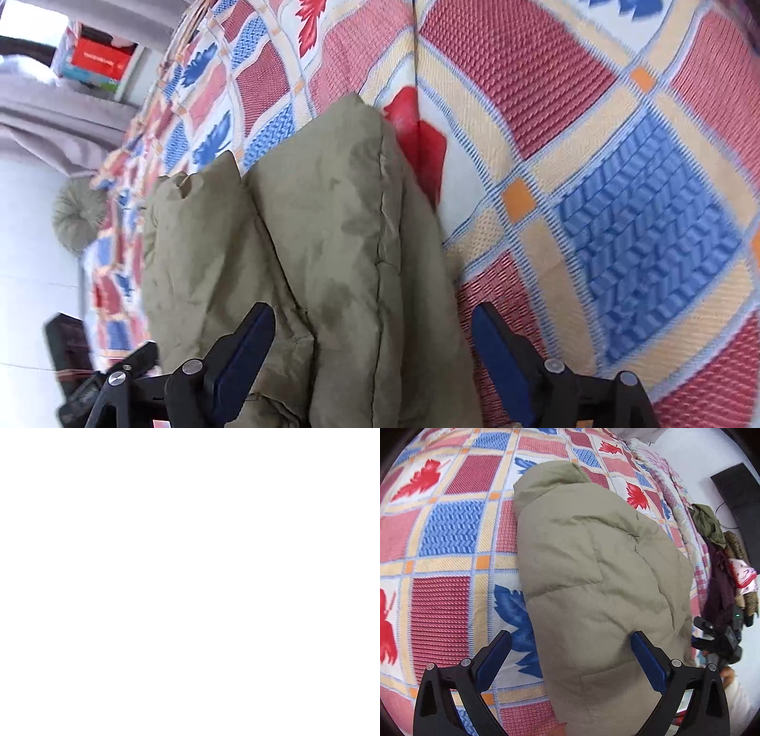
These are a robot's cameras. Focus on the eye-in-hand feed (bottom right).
Question: What distance is there between the spot at pixel <523, 678> and the khaki quilted jacket seen at <594, 575>, in centimetres?
Answer: 15 centimeters.

Question: From this vantage point, how far off is the khaki quilted jacket seen at <594, 575>, in centimetres?
Answer: 11 centimeters.

Question: From where this photo was taken, how far away is the spot at pixel <512, 504>, in centimetres?
Answer: 19 centimeters.

Question: Which is more close to camera, the spot at pixel <527, 630> or the spot at pixel <641, 523>?
Answer: The spot at pixel <641, 523>.

Question: Which one is farther, camera-wise: the spot at pixel <634, 514> or the spot at pixel <478, 506>?
Answer: The spot at pixel <478, 506>.

Question: How far is the spot at pixel <527, 630> located from the spot at pixel <478, 506>, in centimetres?
Answer: 20 centimeters.

